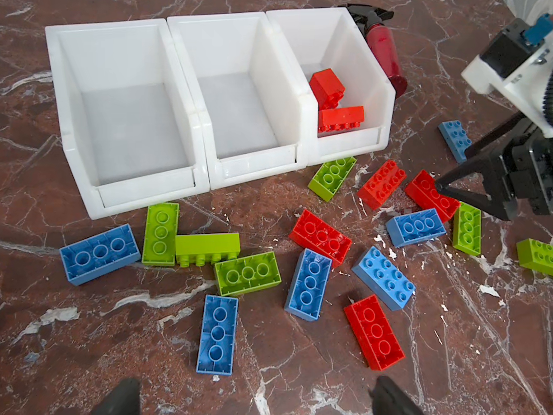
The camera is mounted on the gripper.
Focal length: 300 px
Question: Someone behind the camera has a finger on the blue brick at pixel 108,251. Should I tell them to slide it right or left to reach the blue lego at pixel 376,271?
Answer: Right.

Question: If a robot wrongly reported which side of the red lego at pixel 373,332 the blue brick at pixel 108,251 is on, what did it report, right or left?
Answer: Right.

Question: In photo terms, if a rope tied to the red lego at pixel 373,332 is pulled rightwards, does the red lego at pixel 373,332 move toward the centre or away from the centre?
Answer: Away from the centre.

